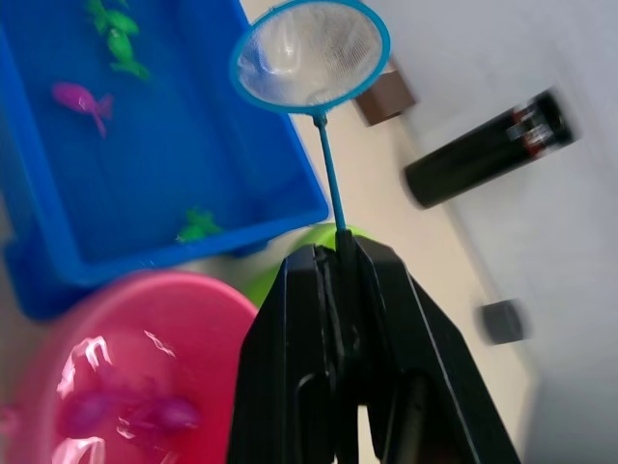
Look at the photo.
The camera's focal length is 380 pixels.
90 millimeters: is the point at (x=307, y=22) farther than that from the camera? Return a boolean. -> true
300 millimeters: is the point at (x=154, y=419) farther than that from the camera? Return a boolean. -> false
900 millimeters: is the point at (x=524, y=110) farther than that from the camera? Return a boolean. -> false
